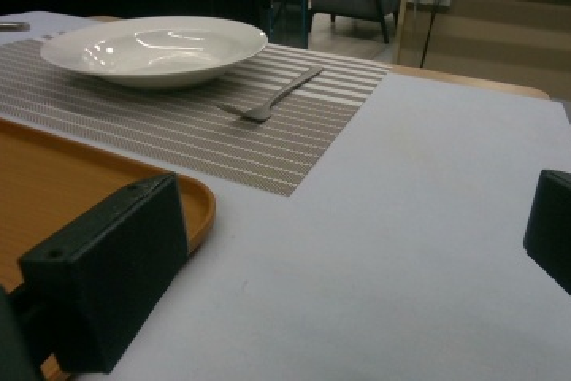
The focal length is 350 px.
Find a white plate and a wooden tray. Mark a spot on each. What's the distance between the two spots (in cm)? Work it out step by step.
White plate: at (154, 53), depth ≈ 40.4 cm
Wooden tray: at (57, 175), depth ≈ 21.8 cm
Offset across the image ≈ 15.6 cm
Depth offset = 40.4 - 21.8 = 18.6 cm
Total distance = √(offset across the image² + depth offset²) = √(15.6² + 18.6²) = 24.3 cm
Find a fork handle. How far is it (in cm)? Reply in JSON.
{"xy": [316, 69], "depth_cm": 41.0}
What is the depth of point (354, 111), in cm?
32.4
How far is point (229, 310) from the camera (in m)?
0.155
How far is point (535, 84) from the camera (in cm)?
137.8
